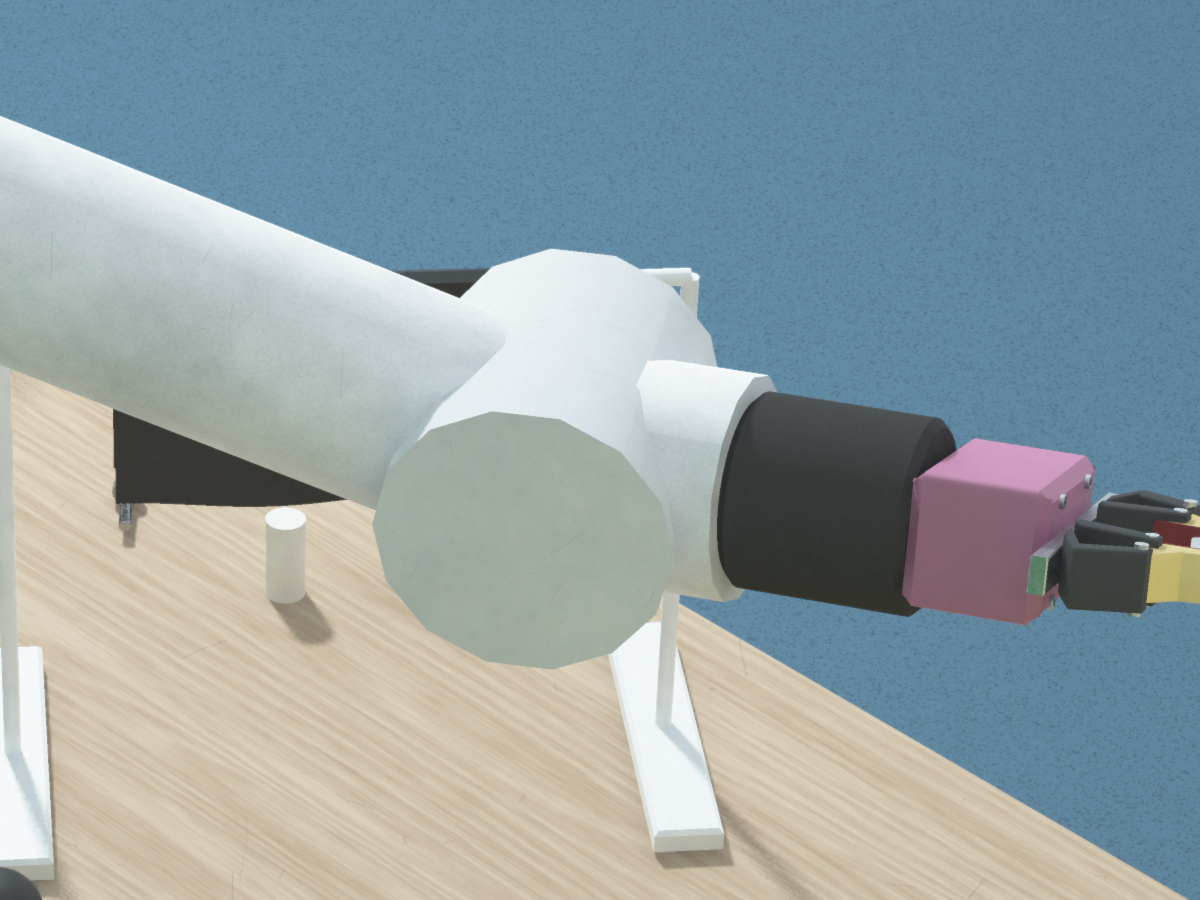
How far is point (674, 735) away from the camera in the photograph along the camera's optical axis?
206.4 cm

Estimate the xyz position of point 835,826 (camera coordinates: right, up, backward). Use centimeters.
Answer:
(10.2, -16.3, -203.3)

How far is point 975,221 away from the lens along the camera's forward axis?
3764 millimetres

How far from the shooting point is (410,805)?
203.3 centimetres

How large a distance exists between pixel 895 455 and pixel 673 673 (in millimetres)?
535

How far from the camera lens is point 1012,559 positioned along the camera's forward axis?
1.52 metres

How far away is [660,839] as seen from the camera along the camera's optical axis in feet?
6.58

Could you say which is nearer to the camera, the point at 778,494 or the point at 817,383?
the point at 778,494

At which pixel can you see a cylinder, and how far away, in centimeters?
[285, 555], 214.6 centimeters

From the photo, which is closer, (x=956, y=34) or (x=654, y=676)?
(x=654, y=676)

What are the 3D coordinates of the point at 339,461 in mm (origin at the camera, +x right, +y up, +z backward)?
(-86, -4, -1561)

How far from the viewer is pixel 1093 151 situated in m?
3.87

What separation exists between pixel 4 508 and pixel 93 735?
0.15 meters

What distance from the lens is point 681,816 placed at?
201.4 centimetres

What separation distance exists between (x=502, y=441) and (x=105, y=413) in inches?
31.00

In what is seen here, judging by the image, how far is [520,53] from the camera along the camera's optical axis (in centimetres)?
397.7

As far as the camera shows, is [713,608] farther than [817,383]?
No

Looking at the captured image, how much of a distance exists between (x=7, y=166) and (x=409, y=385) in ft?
0.49
